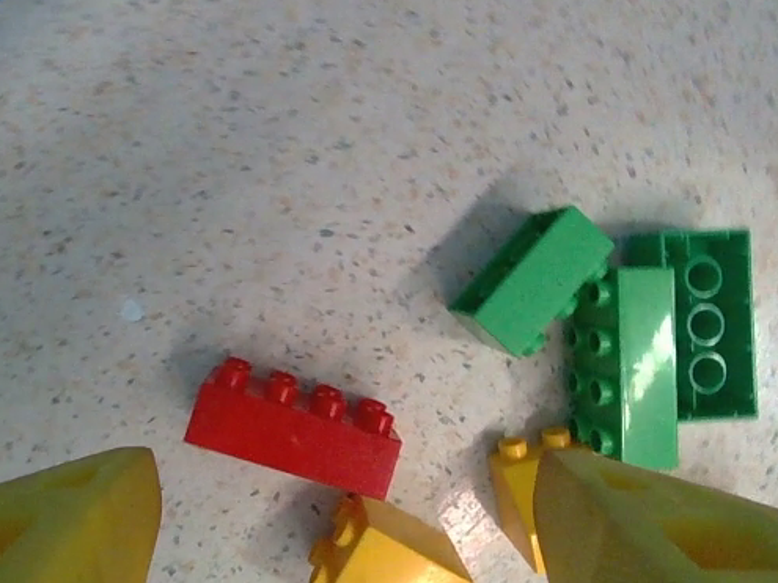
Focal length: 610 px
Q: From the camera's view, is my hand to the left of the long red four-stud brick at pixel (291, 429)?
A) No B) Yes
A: A)
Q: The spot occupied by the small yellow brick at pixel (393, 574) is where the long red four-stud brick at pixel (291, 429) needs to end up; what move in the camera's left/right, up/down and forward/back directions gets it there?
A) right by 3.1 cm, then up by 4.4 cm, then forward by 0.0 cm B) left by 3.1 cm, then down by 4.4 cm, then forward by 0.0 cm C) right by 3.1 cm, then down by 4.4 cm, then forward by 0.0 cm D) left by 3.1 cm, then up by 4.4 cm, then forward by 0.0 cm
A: C)
